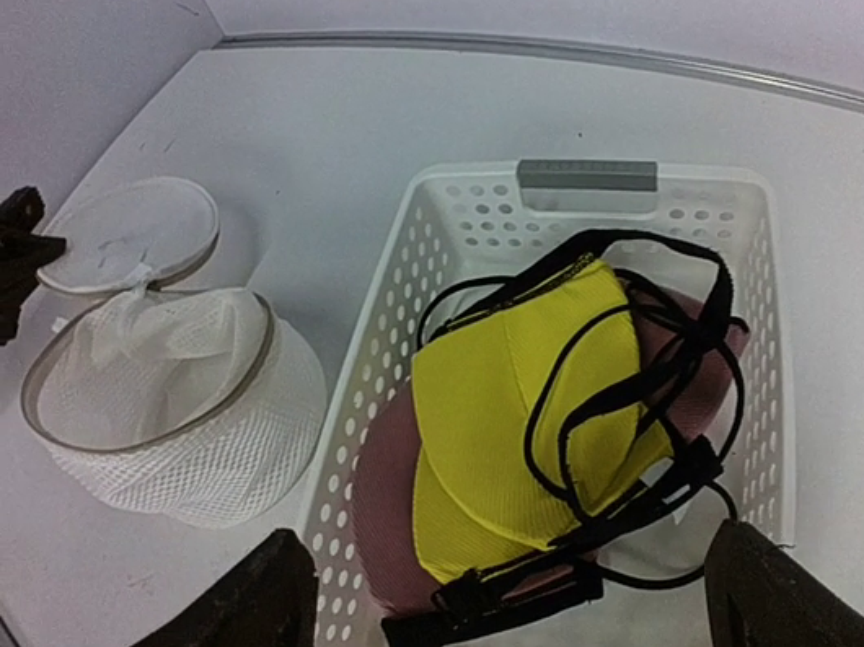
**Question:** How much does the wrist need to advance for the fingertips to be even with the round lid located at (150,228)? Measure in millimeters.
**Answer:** 273 mm.

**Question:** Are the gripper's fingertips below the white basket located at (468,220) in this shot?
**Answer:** Yes.

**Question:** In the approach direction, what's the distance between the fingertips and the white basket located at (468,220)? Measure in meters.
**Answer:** 0.270 m.

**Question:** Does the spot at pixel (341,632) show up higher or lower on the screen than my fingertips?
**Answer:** Lower.

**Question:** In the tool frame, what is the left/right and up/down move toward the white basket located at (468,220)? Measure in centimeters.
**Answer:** Left by 2.7 cm, down by 3.3 cm.

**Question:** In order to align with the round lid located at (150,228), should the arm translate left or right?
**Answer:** Left.

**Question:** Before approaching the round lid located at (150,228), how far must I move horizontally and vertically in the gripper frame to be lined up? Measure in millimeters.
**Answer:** Left by 265 mm, down by 34 mm.

